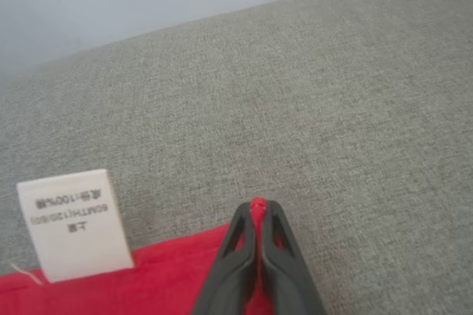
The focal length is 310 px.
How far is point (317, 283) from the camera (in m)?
0.09
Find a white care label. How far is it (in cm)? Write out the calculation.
Location: (69, 205)
Opposite edges: (32, 237), (119, 213)
Apparent size = sqrt((119 - 32)^2 + (237 - 213)^2) = 90 px
True size: about 2.4 cm
Distance = focal length * true size / apparent size = 310 * 2.4 / 90 = 8.3 cm
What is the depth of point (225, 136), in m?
0.13
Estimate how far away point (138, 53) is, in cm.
17.8
